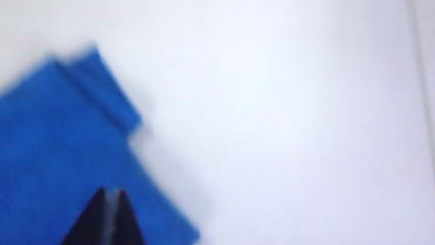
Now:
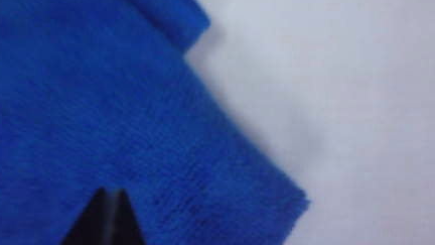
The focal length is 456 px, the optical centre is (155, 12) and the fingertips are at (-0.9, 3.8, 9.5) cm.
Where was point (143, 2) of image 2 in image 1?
[103, 105]
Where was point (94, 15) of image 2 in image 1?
[74, 110]
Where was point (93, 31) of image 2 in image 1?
[73, 120]
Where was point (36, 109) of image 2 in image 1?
[37, 168]
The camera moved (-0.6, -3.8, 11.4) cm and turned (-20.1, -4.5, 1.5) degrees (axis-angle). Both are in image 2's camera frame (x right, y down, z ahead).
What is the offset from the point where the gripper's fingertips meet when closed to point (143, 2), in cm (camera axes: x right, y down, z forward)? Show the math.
In image 1: (103, 105)
Lens distortion: small
Without the rotation = (103, 105) rotated by (20.1, 4.5, -1.5) degrees = (140, -56)
Disparity in y = -56 - 2 = -58 px
Pixels from centre = -56 - 12 = -68 px
Depth = (focal length * move down - pixels from centre * move ahead) / disparity = (456 * (-3.8) - (-68) * 11.4) / (-58) = (-1732.8 - (-775.2)) / (-58) = -957.6 / (-58) = 16.5 cm
Right of the camera = (x - centre x) * depth / focal length = (143 - 155) * 16.5 / 456 = -0.4 cm
Down from the camera = (y - centre y) * depth / focal length = (2 - 12) * 16.5 / 456 = -0.4 cm
Offset = (right, down, depth) - fingertips = (-0.4, -0.4, 16.5) - (-0.9, 3.8, 9.5) = (0.5, -4.2, 7.0) cm
If I closed now, would that point be between the fingertips? no
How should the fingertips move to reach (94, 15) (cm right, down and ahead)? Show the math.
In image 1: (74, 110)
Lens distortion: small
Without the rotation = (74, 110) rotated by (20.1, 4.5, -1.5) degrees = (112, -51)
Disparity in y = -51 - 15 = -66 px
Pixels from centre = -51 - 12 = -63 px
Depth = (focal length * move down - pixels from centre * move ahead) / disparity = (456 * (-3.8) - (-63) * 11.4) / (-66) = (-1732.8 - (-718.2)) / (-66) = -1014.6 / (-66) = 15.4 cm
Right of the camera = (x - centre x) * depth / focal length = (94 - 155) * 15.4 / 456 = -2.1 cm
Down from the camera = (y - centre y) * depth / focal length = (15 - 12) * 15.4 / 456 = 0.1 cm
Offset = (right, down, depth) - fingertips = (-2.1, 0.1, 15.4) - (-0.9, 3.8, 9.5) = (-1.2, -3.7, 5.9) cm
If I closed now, would that point be between the fingertips? no
